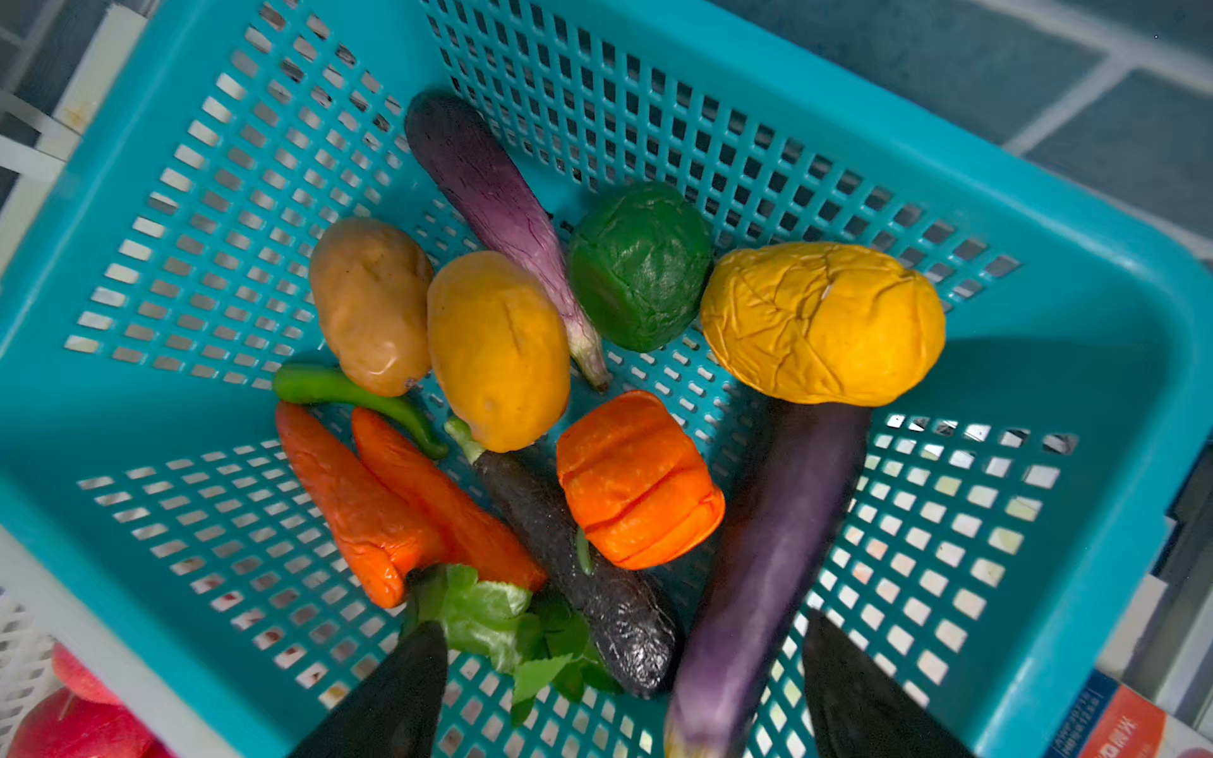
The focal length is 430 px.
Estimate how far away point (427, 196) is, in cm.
25.3
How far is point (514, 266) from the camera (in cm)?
19.2
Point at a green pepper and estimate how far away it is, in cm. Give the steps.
Pixel: (305, 383)
Endpoints: (277, 371), (436, 433)
Apparent size = sqrt((436 - 277)**2 + (433 - 371)**2) = 171 px
Physical size ~ 9.1 cm
Depth = focal length * physical size / apparent size = 430 * 9.1 / 171 = 22.9 cm
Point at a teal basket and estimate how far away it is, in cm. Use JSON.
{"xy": [1000, 538], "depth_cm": 13.1}
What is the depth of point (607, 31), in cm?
14.6
